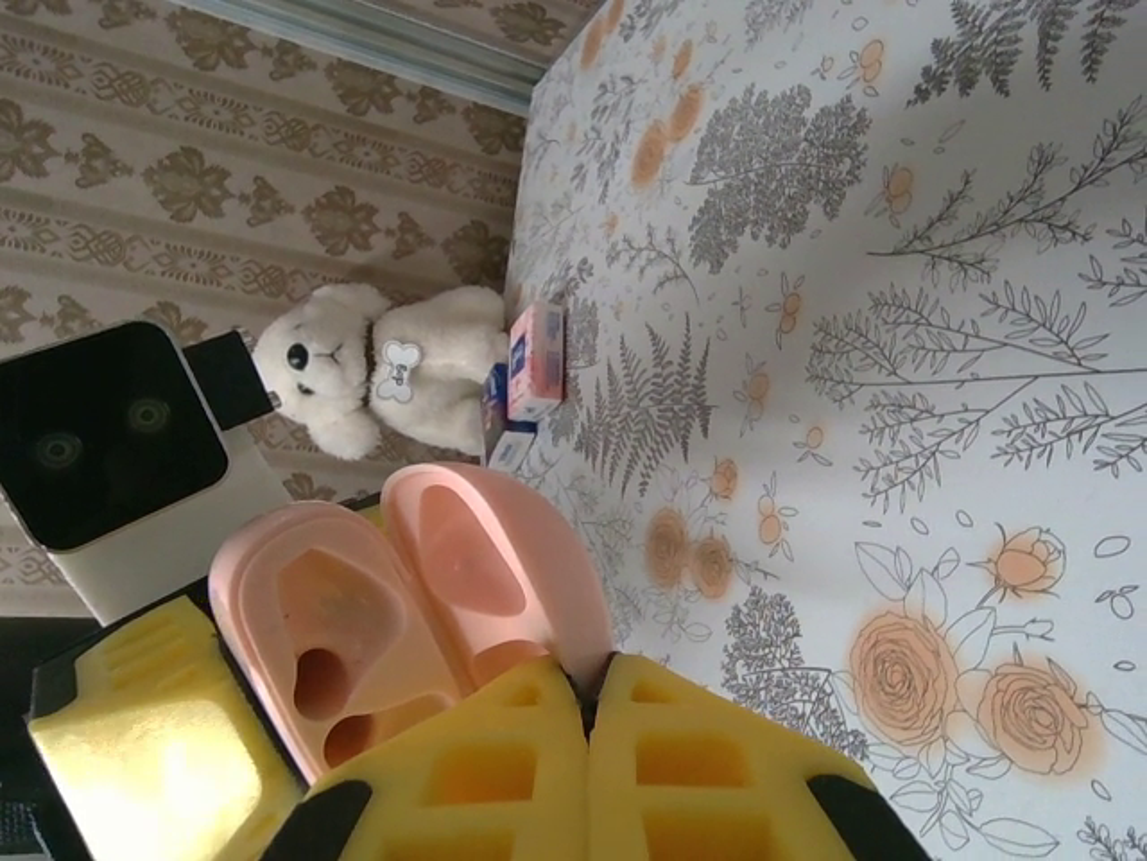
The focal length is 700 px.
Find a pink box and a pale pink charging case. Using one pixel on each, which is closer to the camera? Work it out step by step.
Pink box: at (540, 330), depth ≈ 50.3 cm
Pale pink charging case: at (361, 628), depth ≈ 9.3 cm
Depths: 9.3 < 50.3
Closer: pale pink charging case
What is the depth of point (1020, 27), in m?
0.207
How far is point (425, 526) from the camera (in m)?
0.093
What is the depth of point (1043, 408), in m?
0.186
